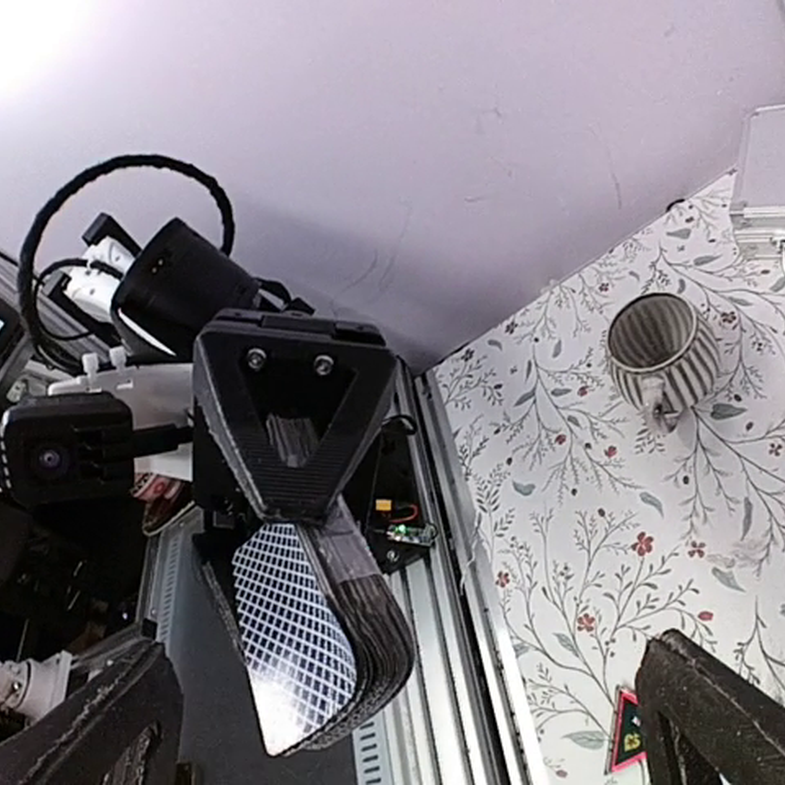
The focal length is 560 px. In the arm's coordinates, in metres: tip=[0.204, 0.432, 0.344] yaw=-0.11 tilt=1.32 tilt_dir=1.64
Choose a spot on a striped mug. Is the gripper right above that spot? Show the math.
Striped mug: at (666, 375)
Where the gripper would land: (696, 761)
Offset right in the picture ≈ 0.074 m (measured parallel to the ground, though from here the point appears left of the landing spot)
Offset up in the picture ≈ 0.268 m
Picture right, in the arm's axes = (cos(yaw), sin(yaw)) = (cos(-0.11), sin(-0.11)) = (0.994, -0.110)
Picture up, in the arm's axes = (-sin(yaw), cos(yaw)) = (0.110, 0.994)
Move = offset right * picture right + offset up * picture up = 0.074 * (0.994, -0.110) + 0.268 * (0.110, 0.994) = (0.103, 0.258) m
New position = tip + move = (0.204, 0.432) + (0.103, 0.258) = (0.307, 0.690) m
Distance to move = sqrt(0.103^2 + 0.258^2) = 0.278 m
Lined up (within 0.02 m)? 0.278 >= 0.02, so no
